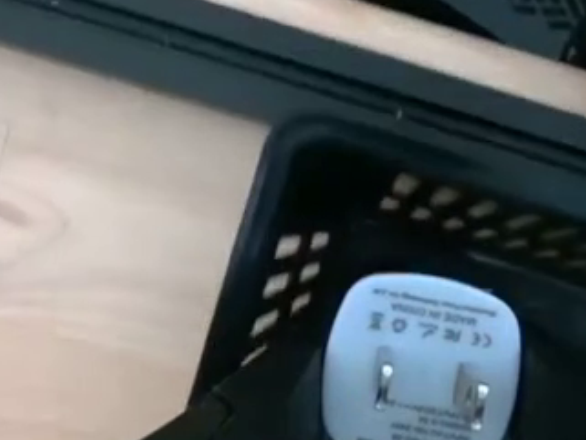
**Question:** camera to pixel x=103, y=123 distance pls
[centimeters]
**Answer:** 14.7 centimeters

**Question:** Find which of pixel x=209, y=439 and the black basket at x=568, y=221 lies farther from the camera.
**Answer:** the black basket at x=568, y=221

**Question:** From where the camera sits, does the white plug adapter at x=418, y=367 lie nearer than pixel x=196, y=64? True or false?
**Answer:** true

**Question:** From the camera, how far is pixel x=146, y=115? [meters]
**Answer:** 0.145 meters

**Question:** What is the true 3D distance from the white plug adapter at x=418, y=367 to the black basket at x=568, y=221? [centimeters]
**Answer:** 3.1 centimeters

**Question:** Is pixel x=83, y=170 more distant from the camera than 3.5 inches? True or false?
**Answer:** true

